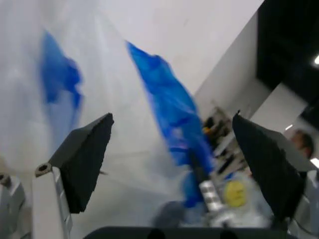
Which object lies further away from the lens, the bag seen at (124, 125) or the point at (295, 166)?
The bag seen at (124, 125).

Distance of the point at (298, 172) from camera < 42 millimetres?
No.

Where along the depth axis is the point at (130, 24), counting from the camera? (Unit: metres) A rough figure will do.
0.31 metres.

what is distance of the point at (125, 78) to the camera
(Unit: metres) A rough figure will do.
0.38 metres.

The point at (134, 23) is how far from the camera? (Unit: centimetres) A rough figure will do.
32 centimetres.

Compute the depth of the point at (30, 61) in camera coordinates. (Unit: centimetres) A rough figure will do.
24 centimetres.

